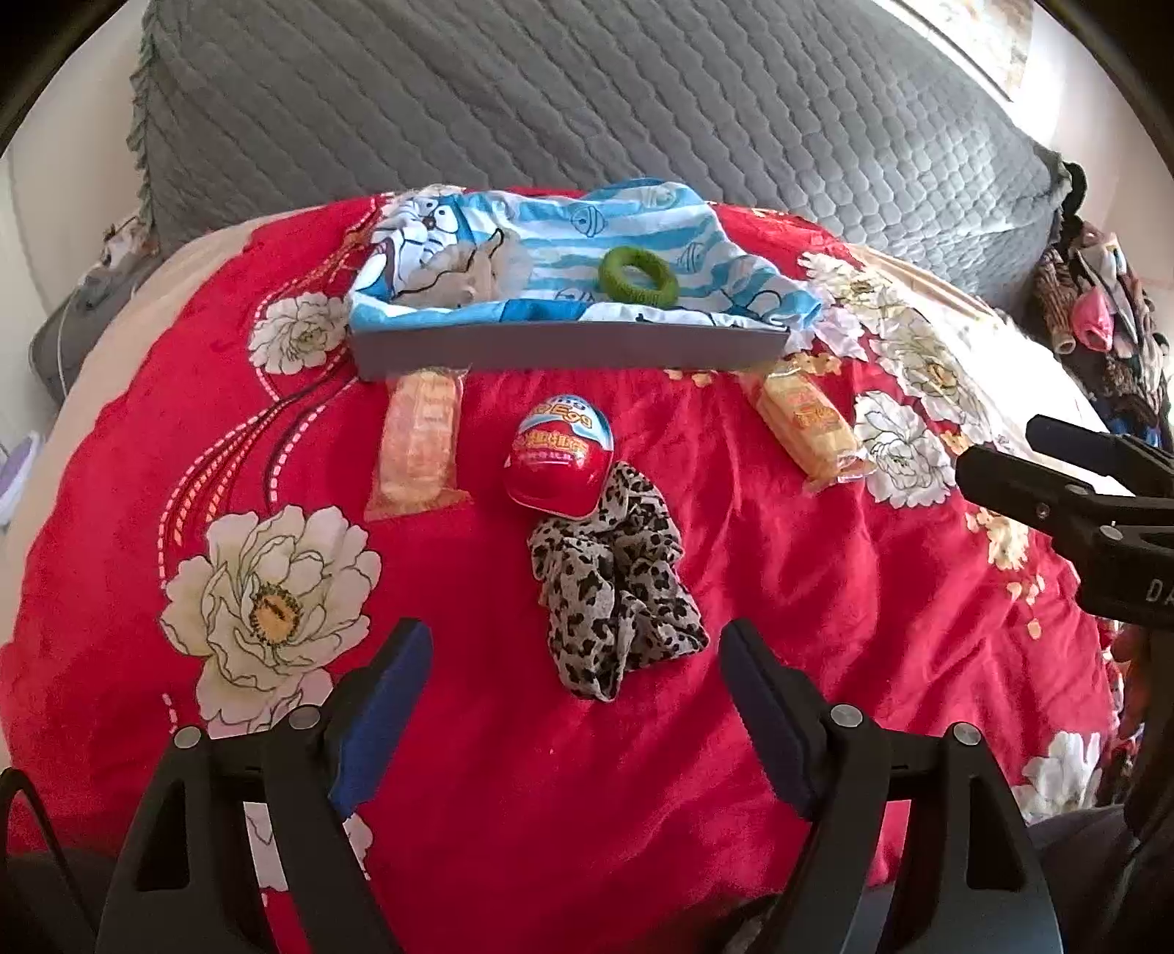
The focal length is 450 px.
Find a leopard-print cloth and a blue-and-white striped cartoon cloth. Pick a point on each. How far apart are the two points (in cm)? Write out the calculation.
Leopard-print cloth: pixel (617, 601), depth ~ 16.3 cm
Blue-and-white striped cartoon cloth: pixel (544, 249), depth ~ 37.9 cm
Difference in the image plane ~ 27.8 cm
Depth difference = 37.9 - 16.3 = 21.6 cm
Distance = sqrt(difference in the image plane**2 + depth difference**2) = sqrt(27.8**2 + 21.6**2) = 35.2 cm
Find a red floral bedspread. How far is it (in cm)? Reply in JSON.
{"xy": [572, 826], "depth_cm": 13.8}
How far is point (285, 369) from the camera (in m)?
0.27
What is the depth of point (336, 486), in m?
0.23
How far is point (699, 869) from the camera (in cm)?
12.7
